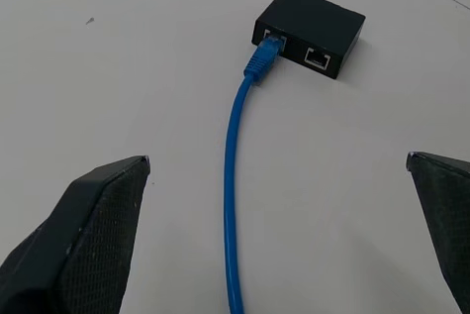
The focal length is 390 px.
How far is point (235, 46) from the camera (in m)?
0.238
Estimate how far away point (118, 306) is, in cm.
7.9
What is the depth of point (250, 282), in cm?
14.7
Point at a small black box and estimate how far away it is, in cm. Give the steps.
Pixel: (319, 30)
Endpoints: (265, 10), (351, 48)
Span in pixels = sqrt((351 - 265)^2 + (48 - 10)^2) = 94 px
Real span ≈ 5.5 cm
Depth = focal length * real span / span in pixels = 390 * 5.5 / 94 = 22.8 cm
